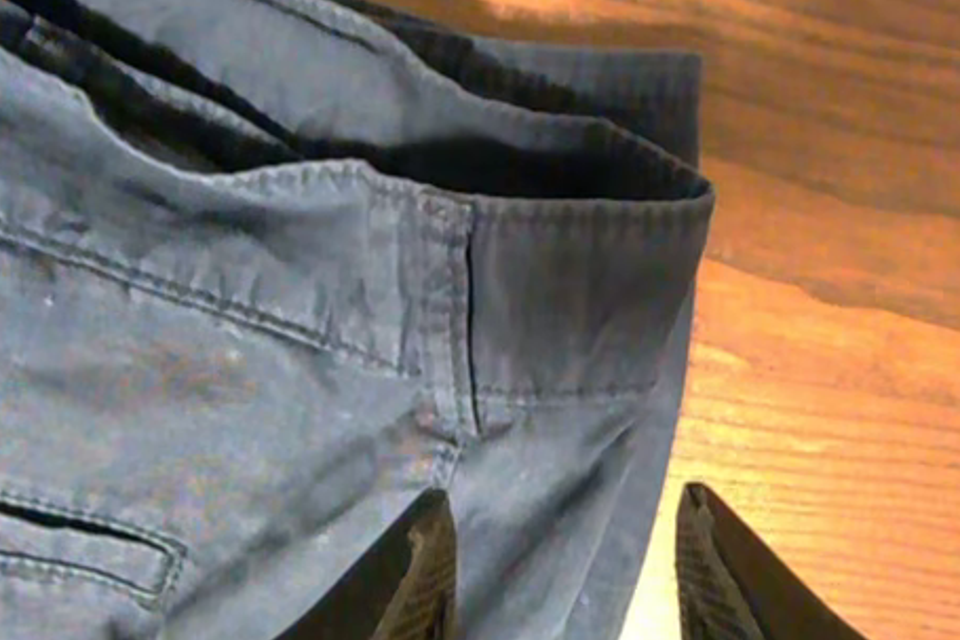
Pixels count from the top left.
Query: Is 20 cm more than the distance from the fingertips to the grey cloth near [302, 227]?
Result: yep
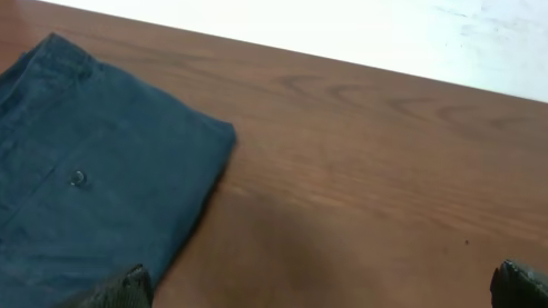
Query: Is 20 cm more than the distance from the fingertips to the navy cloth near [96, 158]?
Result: nope
